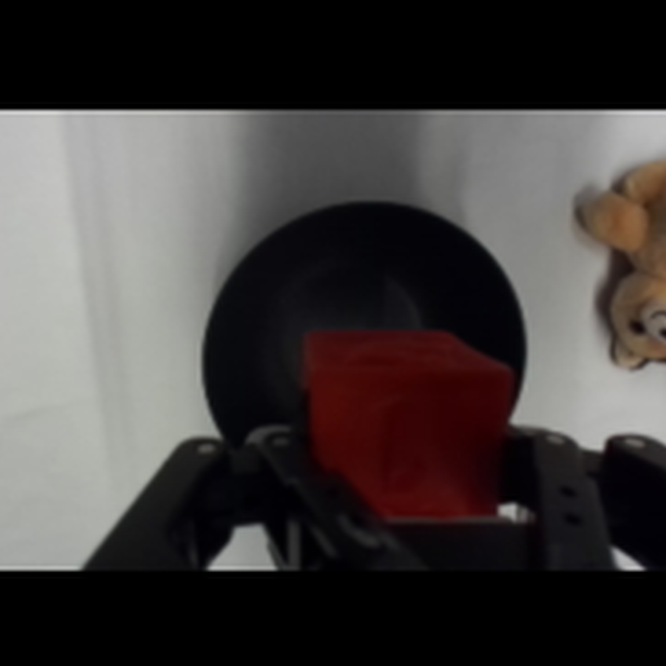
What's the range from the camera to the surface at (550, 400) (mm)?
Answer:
321mm
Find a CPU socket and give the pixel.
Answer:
This photo doesn't show any CPU socket.
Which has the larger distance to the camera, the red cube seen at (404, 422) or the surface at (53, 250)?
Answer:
The surface at (53, 250)
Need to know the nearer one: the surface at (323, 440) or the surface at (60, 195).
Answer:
The surface at (323, 440)
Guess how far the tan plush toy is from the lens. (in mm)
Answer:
259mm
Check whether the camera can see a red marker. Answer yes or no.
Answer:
No
